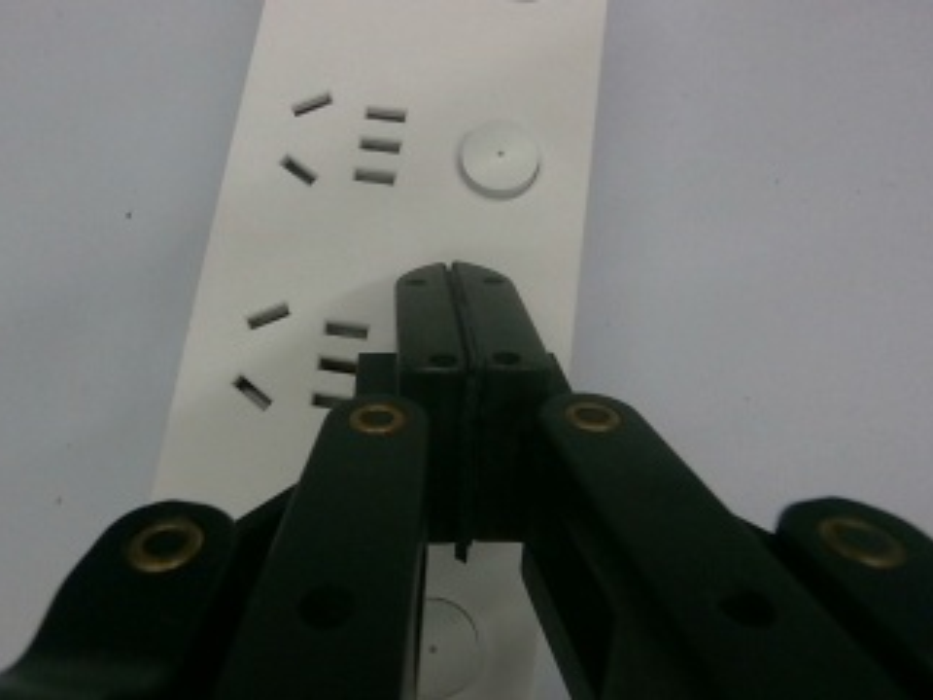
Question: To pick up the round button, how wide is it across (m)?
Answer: 0.015 m

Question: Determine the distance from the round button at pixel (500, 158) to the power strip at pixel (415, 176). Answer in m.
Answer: 0.016 m

